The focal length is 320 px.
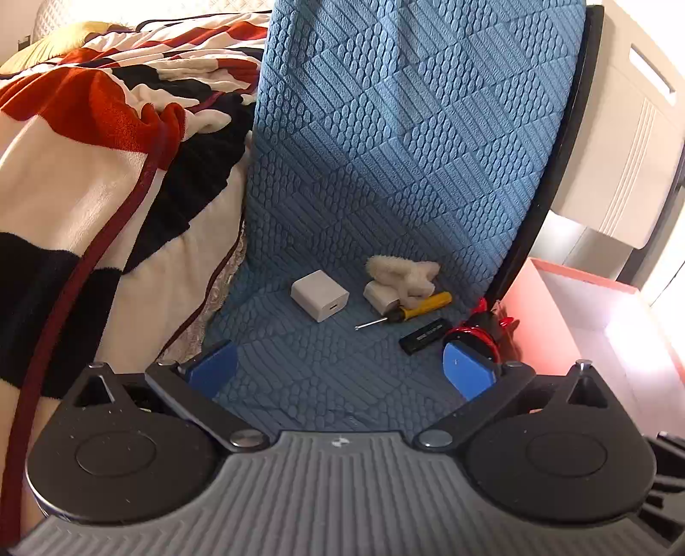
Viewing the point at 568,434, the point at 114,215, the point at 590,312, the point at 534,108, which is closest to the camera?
the point at 568,434

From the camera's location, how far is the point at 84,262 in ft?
0.465

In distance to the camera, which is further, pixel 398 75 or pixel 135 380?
pixel 398 75

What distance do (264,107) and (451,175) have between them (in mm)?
227

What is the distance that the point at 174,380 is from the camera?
0.081 meters

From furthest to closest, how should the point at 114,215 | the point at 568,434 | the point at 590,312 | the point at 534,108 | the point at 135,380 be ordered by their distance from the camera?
the point at 590,312
the point at 534,108
the point at 114,215
the point at 135,380
the point at 568,434

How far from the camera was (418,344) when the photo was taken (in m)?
0.373

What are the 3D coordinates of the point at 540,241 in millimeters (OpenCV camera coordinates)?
(699, -96, 996)

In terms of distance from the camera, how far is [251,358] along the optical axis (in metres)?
0.315

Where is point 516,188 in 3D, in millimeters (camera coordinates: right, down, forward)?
(212, -99, 349)

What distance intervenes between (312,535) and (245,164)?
0.388m

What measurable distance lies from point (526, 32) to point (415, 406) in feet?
1.435

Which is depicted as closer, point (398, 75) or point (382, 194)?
point (398, 75)

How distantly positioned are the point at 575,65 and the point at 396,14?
0.222 metres

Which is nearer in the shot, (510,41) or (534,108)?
(510,41)

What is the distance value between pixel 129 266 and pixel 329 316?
0.802ft

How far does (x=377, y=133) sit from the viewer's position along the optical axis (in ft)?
1.098

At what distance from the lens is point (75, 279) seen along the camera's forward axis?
0.133 meters

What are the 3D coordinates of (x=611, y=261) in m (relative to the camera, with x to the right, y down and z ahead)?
(0.617, -0.016, 0.555)

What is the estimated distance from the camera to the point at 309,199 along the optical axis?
382mm

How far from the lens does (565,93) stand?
0.898 ft

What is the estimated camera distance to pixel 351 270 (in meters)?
0.434

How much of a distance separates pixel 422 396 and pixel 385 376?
0.046 meters
